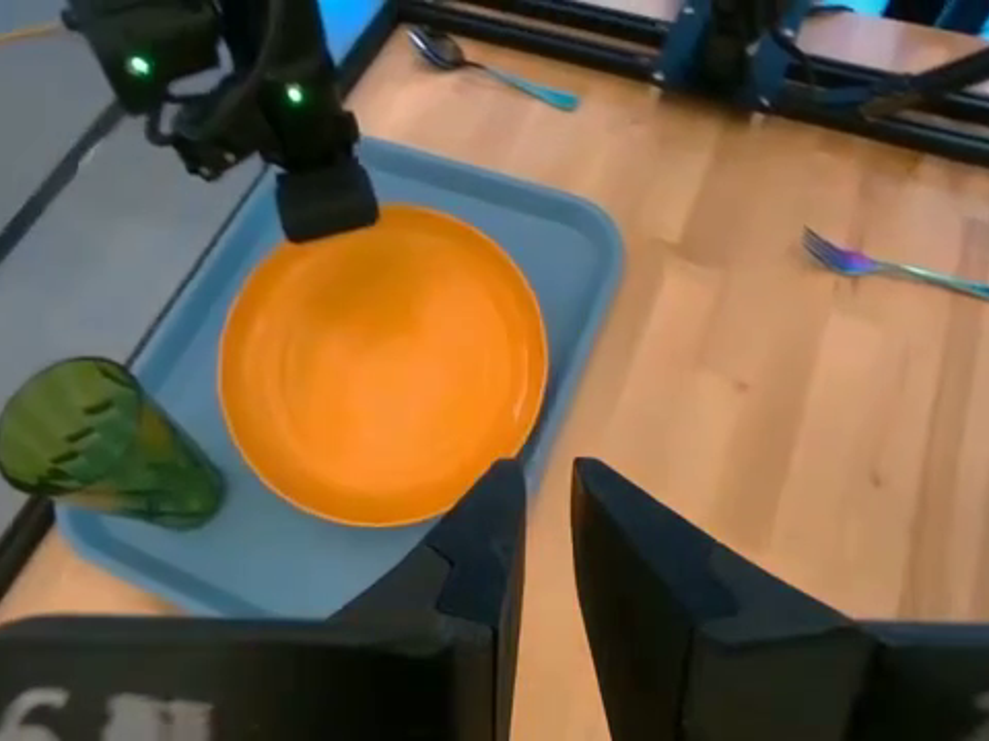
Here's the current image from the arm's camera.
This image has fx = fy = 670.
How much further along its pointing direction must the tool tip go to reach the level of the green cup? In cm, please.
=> 29.9 centimeters.
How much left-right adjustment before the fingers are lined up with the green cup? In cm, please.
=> 28.9 centimeters left.
